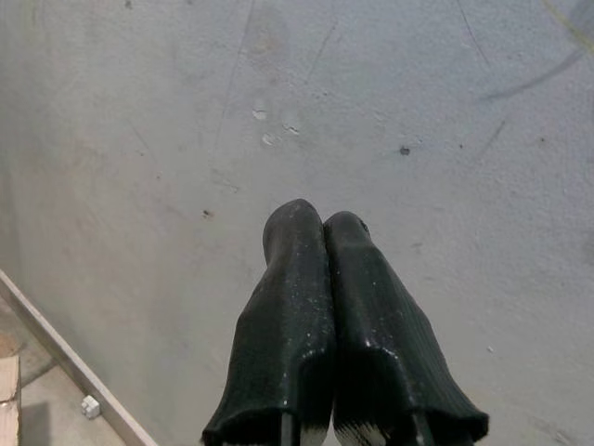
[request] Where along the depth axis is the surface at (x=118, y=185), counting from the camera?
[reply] Estimated at 56.6 centimeters.
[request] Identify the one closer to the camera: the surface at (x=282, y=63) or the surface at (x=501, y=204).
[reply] The surface at (x=501, y=204) is closer.
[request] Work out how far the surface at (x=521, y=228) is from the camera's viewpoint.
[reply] Around 27.5 centimeters.
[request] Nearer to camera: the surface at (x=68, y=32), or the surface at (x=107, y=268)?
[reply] The surface at (x=68, y=32) is nearer the lens.
